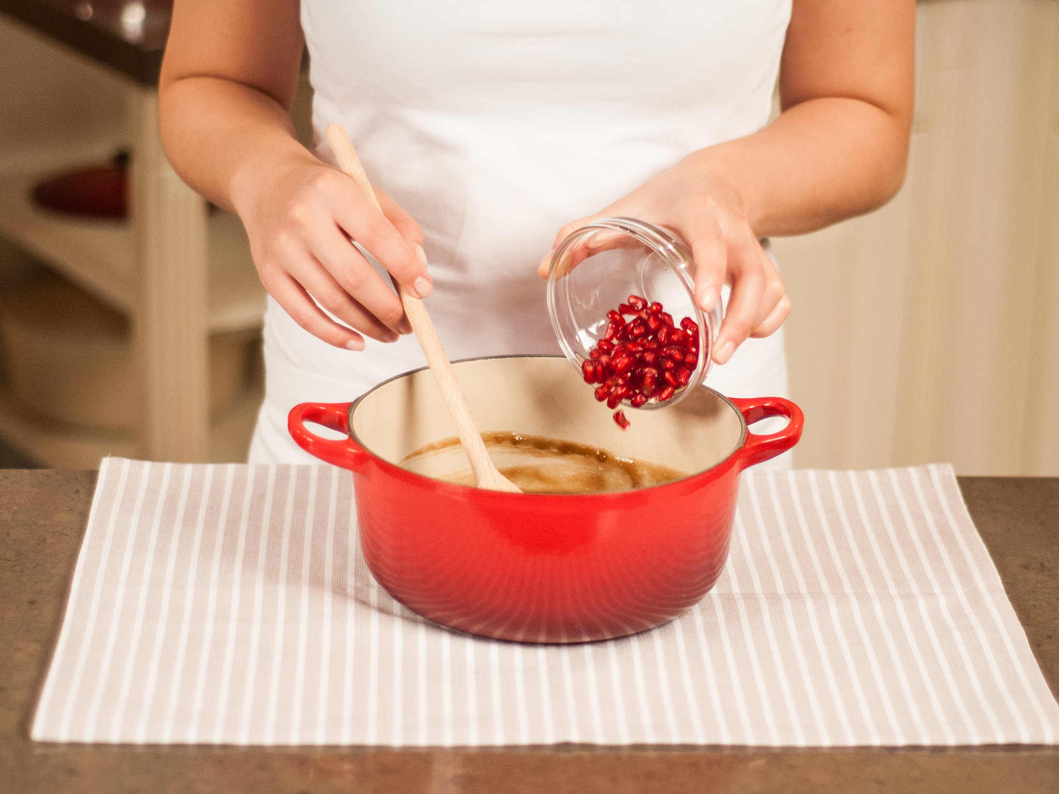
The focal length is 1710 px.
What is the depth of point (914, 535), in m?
0.900
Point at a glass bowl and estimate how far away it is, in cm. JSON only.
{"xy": [620, 277], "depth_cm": 92.3}
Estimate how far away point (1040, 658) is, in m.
0.795
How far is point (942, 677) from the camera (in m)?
0.777
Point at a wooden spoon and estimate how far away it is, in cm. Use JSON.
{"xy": [428, 340], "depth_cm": 83.7}
